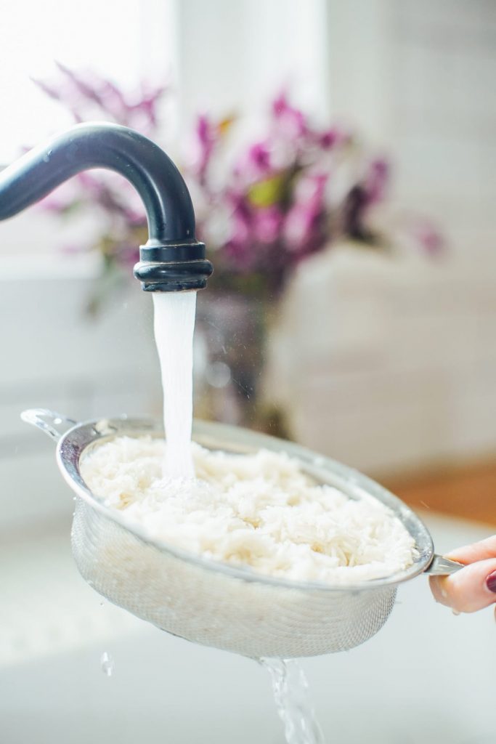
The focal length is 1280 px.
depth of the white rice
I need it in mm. 601
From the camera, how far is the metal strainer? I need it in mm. 548
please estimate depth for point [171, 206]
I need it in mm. 543
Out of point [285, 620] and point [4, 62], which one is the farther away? point [4, 62]
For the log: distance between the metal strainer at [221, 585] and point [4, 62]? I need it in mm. 326
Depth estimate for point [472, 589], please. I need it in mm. 622
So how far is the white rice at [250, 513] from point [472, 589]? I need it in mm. 117
